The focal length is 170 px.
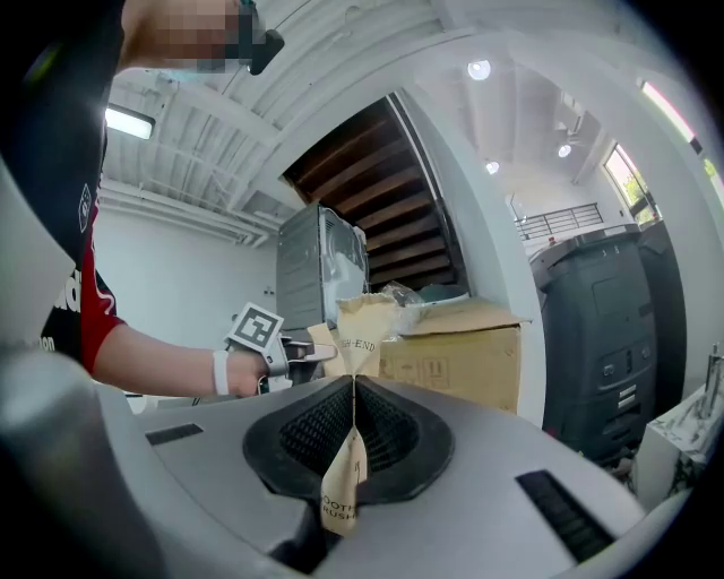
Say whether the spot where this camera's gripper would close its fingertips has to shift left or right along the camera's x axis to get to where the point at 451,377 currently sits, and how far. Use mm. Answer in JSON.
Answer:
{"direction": "right", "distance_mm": 185}

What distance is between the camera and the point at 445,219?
1655 mm

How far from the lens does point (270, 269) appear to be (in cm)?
255.6

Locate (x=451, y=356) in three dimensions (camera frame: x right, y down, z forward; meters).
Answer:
(0.174, 0.132, 0.293)

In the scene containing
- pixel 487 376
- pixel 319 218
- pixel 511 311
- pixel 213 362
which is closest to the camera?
pixel 213 362

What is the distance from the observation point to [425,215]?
1728mm

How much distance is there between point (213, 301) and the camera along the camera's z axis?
1.803 meters

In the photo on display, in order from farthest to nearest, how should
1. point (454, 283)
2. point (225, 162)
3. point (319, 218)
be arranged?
point (454, 283)
point (225, 162)
point (319, 218)

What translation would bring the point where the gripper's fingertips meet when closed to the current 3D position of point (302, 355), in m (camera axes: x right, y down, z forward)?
(-0.093, 0.062, 0.165)

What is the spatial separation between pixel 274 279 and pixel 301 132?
2.092m

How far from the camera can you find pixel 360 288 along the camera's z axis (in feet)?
3.791

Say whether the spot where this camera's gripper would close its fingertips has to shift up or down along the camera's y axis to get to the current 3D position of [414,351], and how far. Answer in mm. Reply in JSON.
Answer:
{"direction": "down", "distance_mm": 78}

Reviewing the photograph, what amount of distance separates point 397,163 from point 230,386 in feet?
6.028

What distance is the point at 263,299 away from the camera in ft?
7.736

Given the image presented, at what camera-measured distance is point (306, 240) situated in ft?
3.445

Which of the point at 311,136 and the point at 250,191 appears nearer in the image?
the point at 311,136

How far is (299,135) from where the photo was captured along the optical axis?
1076mm

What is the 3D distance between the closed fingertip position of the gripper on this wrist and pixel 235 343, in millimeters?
213

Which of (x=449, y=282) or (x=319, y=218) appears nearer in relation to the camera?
(x=319, y=218)

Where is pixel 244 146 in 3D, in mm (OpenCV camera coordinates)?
(-1143, -1393, 1195)

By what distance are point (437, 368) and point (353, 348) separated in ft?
0.915

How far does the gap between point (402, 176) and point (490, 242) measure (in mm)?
1307

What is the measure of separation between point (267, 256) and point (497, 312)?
9.603 ft

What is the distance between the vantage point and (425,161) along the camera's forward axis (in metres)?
1.496

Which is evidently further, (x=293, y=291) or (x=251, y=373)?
(x=293, y=291)

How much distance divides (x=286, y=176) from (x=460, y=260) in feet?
7.335

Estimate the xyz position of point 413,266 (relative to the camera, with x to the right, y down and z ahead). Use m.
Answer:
(0.687, -0.287, 2.189)
